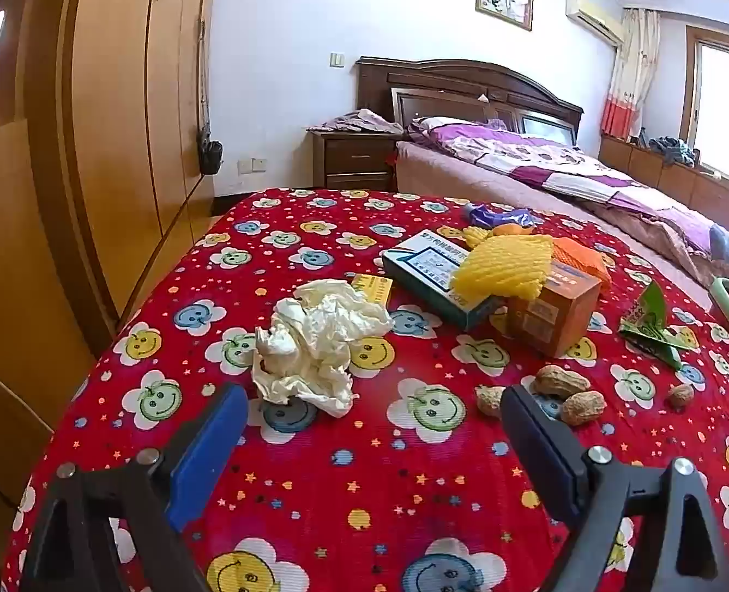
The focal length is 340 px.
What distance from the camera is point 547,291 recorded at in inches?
6.91

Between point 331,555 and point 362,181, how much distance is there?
6.004 ft

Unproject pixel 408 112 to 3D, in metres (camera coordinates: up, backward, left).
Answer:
(1.124, -1.823, -0.259)

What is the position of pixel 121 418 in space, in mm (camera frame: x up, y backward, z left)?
(-65, -135, 130)

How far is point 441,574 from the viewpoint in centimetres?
8.9

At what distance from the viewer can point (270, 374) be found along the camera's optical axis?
142mm

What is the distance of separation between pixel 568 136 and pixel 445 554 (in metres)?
3.219

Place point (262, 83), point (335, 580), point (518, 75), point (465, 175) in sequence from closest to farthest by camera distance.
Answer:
point (335, 580)
point (465, 175)
point (262, 83)
point (518, 75)

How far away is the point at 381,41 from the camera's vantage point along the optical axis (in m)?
1.650

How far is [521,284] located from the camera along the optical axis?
6.60 inches

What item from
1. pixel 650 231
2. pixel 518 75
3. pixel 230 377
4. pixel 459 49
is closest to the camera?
pixel 230 377

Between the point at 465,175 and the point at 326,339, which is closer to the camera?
the point at 326,339

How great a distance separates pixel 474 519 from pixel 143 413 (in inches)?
6.54

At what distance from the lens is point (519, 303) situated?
0.196m

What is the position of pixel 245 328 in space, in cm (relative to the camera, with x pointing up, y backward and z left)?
(-2.1, -20.5, 7.6)

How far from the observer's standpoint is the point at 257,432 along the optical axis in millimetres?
143

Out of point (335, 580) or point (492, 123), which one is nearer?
point (335, 580)

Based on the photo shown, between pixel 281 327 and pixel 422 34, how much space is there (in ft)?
7.691

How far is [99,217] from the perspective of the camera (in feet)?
1.433

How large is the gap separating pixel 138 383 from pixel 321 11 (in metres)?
2.159

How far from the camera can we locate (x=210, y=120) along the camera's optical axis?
5.232 ft

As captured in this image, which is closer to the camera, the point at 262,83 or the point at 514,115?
the point at 262,83

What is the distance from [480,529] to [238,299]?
0.208m
